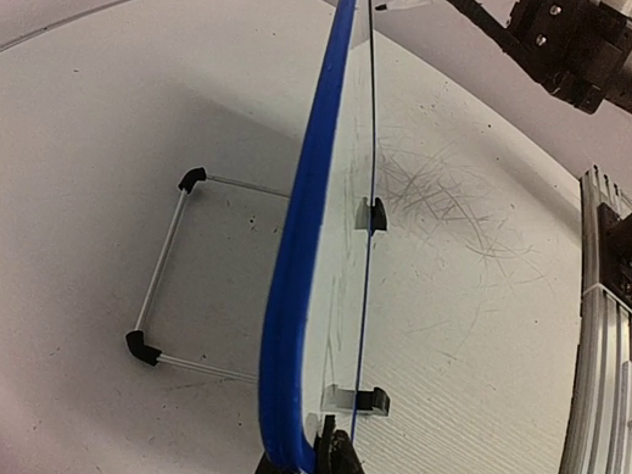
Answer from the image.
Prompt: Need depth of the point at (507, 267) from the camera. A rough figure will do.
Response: The depth is 16 inches.

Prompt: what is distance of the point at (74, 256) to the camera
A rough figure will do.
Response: 10 inches or so.

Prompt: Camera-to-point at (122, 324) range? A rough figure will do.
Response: Approximately 10 inches.

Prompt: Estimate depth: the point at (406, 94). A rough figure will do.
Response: Its depth is about 22 inches.

